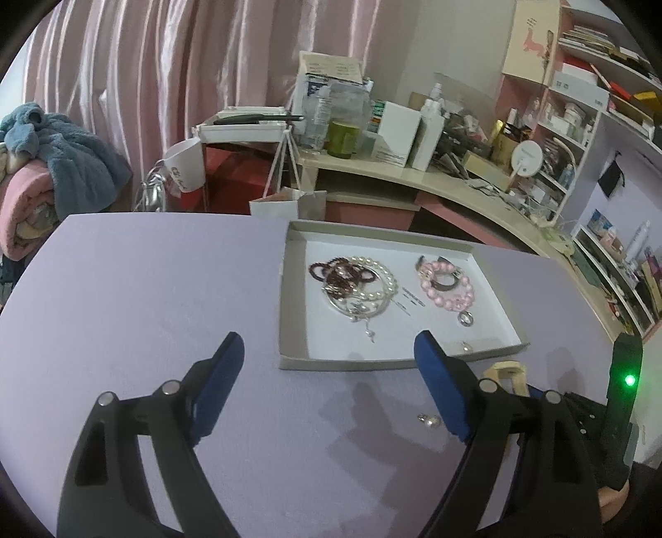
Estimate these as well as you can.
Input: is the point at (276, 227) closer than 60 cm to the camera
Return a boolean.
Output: true
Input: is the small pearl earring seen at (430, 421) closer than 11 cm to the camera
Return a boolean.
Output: false
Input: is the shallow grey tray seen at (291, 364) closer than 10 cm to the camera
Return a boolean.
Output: false
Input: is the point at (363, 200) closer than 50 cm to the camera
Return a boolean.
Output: false
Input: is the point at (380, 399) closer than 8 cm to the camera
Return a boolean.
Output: false
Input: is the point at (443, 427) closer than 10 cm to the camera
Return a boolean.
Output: false
